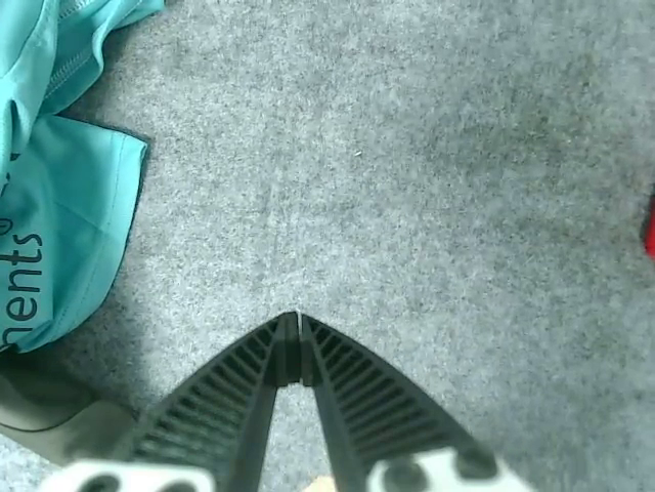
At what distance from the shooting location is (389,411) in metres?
0.092

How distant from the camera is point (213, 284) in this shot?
0.228m

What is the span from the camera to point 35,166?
203 millimetres

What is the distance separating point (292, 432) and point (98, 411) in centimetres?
9.0

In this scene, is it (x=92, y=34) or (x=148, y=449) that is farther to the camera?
(x=92, y=34)

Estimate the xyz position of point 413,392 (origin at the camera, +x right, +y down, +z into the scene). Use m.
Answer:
(0.020, 0.031, 0.096)

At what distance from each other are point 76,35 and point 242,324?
0.146 meters

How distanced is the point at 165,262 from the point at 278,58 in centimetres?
10.9

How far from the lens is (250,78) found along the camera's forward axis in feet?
0.681

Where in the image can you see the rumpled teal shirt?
[61,205]

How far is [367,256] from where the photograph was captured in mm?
224

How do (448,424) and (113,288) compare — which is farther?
(113,288)

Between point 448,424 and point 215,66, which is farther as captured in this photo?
point 215,66

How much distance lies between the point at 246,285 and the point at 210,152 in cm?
6.6

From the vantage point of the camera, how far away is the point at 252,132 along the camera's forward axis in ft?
0.704

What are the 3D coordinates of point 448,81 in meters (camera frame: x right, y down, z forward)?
(0.058, -0.070, 0.207)

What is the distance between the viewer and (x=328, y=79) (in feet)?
0.680

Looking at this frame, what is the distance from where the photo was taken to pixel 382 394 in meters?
0.097
